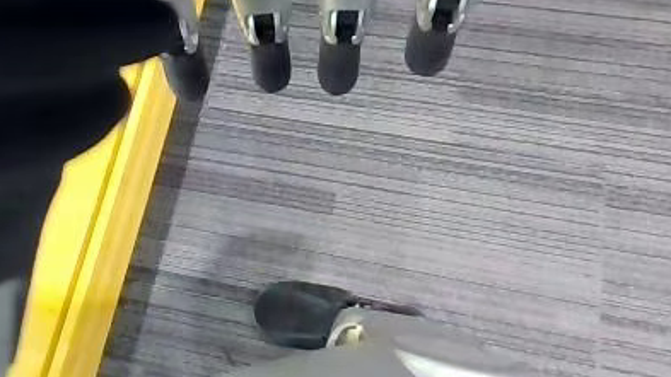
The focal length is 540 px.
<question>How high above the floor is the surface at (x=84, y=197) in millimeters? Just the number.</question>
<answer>210</answer>
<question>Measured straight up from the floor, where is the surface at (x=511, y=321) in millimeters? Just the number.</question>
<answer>0</answer>
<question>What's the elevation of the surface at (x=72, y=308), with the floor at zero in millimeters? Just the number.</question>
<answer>207</answer>
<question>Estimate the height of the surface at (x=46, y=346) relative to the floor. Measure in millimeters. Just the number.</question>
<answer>212</answer>
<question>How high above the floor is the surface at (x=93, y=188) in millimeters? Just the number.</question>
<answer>211</answer>
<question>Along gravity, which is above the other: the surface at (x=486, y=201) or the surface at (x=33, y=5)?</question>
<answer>surface at (x=33, y=5)</answer>
